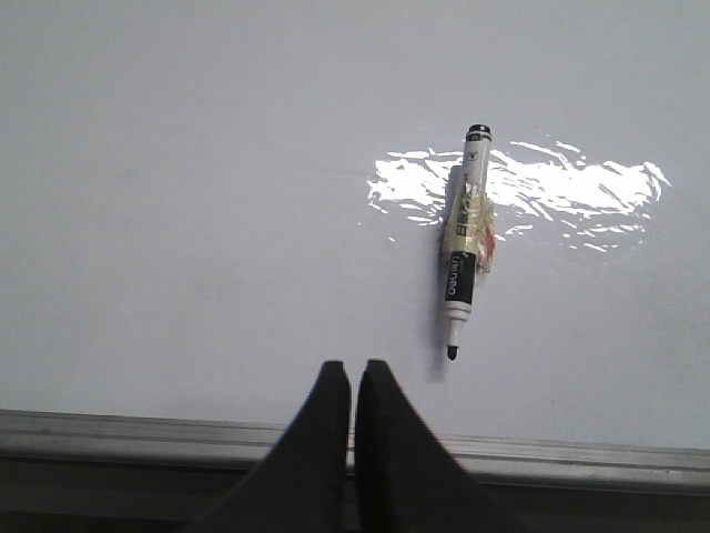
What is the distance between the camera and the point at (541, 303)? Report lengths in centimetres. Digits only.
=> 31.4
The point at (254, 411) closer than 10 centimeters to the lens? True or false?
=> False.
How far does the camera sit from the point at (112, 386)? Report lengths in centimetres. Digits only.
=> 28.2
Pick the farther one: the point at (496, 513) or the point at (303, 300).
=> point at (303, 300)
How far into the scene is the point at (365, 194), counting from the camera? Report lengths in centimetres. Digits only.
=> 33.2
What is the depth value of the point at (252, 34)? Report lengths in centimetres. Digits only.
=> 37.0
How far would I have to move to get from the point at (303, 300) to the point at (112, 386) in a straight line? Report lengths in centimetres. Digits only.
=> 10.6
